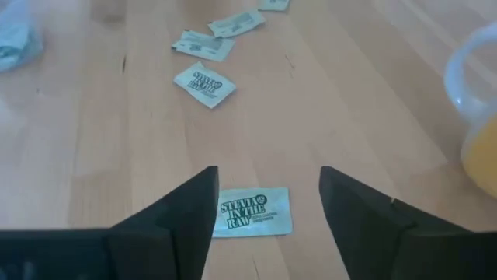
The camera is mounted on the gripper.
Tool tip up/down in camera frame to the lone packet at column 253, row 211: down
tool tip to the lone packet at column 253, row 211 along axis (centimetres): 5
